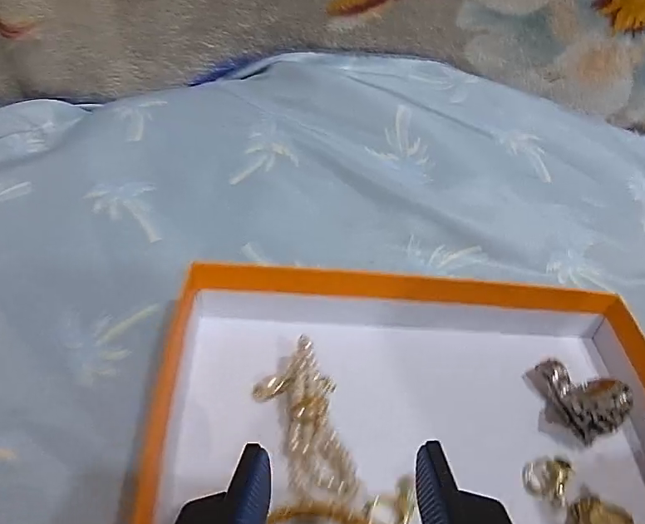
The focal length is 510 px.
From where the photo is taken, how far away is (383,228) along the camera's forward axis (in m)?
0.276

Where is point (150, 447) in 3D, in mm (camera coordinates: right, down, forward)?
(-53, 55, 141)

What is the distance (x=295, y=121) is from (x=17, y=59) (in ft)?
0.748

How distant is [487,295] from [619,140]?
22.5 centimetres

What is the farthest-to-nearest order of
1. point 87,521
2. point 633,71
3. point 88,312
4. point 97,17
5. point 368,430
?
point 633,71, point 97,17, point 88,312, point 368,430, point 87,521

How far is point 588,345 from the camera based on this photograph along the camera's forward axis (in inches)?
9.25

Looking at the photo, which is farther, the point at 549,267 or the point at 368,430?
the point at 549,267

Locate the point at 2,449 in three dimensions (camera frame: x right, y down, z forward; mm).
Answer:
(-123, 67, 158)

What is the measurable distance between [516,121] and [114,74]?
296 mm

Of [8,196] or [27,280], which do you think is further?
[8,196]

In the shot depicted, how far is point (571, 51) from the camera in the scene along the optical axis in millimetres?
338

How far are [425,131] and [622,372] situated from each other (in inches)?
7.23

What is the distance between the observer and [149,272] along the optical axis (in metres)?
0.237

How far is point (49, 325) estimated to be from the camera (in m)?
0.204

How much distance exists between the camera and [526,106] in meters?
0.344

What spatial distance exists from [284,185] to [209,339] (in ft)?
0.368

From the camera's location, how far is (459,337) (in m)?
0.230

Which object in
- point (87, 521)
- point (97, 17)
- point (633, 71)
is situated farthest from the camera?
point (633, 71)

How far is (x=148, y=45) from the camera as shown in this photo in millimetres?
339

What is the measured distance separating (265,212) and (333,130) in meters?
0.076

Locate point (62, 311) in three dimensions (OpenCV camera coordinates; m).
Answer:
(-0.118, 0.020, 0.210)

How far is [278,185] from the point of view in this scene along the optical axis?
0.290 meters

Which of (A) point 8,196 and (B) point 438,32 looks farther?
(B) point 438,32
